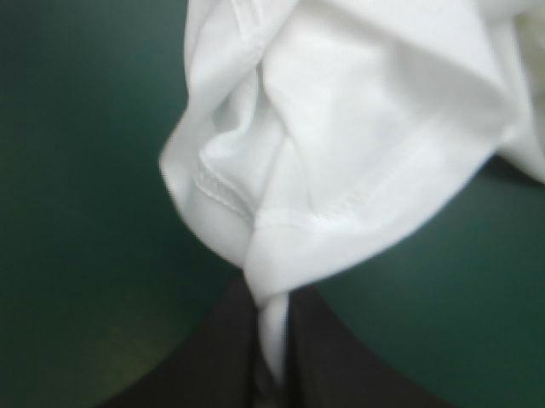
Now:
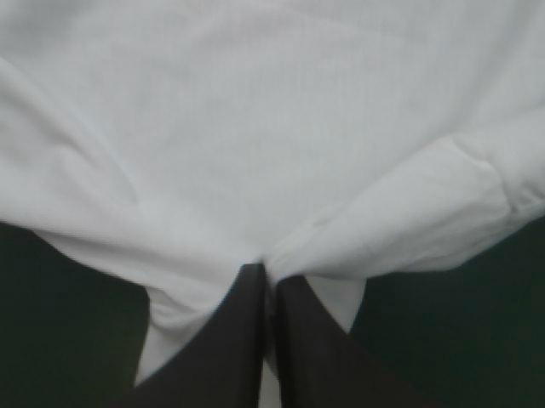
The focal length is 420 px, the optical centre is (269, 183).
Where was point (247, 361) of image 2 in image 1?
on the gripper
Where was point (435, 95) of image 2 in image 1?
out of view
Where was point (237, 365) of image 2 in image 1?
on the gripper
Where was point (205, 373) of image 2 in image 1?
on the gripper
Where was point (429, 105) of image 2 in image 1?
out of view
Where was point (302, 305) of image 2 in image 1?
on the gripper
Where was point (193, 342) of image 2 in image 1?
on the gripper
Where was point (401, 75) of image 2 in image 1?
out of view
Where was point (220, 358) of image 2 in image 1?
on the gripper
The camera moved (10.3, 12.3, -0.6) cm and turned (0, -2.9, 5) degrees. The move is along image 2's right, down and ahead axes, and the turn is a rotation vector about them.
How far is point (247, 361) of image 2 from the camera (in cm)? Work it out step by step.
Same point in image 1: it moves with the camera, so can't triangulate
Depth by eye ≈ 7.1 cm
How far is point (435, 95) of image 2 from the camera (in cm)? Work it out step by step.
Same point in image 1: out of view, so can't triangulate
Depth by eye ≈ 16.3 cm
